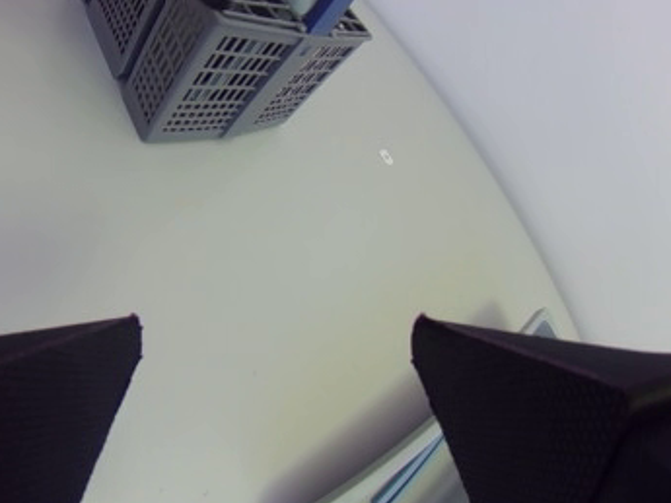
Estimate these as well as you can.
Input: Tell me which of the spot at [335, 20] and the spot at [370, 4] is more distant from the lens.
Output: The spot at [370, 4]
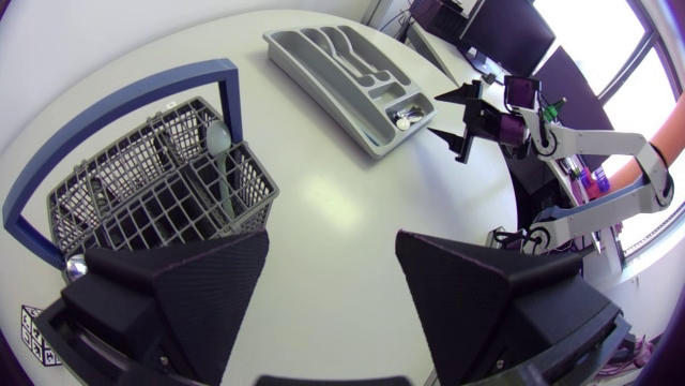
Input: Tell me which of the spot at [340, 30] and the spot at [214, 36] is more distant from the lens.
Output: The spot at [340, 30]
